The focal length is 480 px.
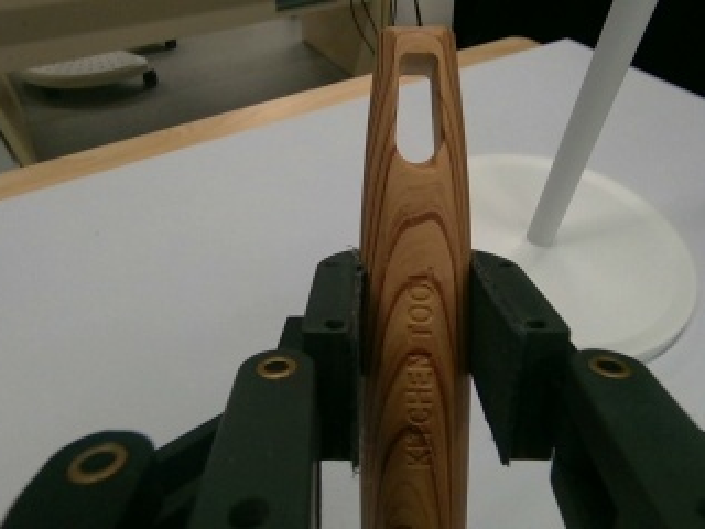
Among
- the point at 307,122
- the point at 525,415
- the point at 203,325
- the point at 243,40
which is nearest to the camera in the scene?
the point at 525,415

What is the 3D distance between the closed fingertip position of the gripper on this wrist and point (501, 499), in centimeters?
16.3

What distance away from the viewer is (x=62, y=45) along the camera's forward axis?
1.23 metres

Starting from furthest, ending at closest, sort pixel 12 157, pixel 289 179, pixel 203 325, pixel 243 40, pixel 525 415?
pixel 243 40
pixel 12 157
pixel 289 179
pixel 203 325
pixel 525 415

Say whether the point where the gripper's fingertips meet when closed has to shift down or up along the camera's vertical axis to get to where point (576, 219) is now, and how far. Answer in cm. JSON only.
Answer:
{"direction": "up", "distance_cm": 4.2}

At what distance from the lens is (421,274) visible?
0.09 m

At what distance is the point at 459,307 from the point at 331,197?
29.7 centimetres

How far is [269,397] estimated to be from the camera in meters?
0.06

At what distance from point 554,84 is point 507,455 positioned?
535 mm

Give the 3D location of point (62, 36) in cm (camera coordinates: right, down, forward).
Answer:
(-73.3, -57.8, 122.0)

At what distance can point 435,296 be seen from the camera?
92 mm

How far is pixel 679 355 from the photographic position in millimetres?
283

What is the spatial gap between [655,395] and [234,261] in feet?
0.97

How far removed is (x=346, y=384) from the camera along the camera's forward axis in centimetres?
7.6

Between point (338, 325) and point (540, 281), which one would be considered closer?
point (338, 325)

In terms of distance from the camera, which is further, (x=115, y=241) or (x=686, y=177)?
(x=686, y=177)

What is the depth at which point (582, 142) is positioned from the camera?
0.931ft

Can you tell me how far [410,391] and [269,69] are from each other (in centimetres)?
204.3

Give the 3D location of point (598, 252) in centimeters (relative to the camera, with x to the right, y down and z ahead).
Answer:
(17.4, -0.9, 33.3)

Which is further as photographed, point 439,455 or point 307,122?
point 307,122

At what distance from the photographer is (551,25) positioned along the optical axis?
1275mm

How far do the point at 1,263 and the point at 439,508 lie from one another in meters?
0.35

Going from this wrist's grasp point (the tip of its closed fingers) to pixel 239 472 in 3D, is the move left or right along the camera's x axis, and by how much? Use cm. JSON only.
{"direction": "left", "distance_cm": 2.4}

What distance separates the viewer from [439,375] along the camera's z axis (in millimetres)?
90

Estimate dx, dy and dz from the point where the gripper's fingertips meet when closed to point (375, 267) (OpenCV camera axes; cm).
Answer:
(-0.8, -0.7, -1.8)

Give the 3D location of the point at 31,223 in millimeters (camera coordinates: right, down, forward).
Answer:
(-237, -30, 357)
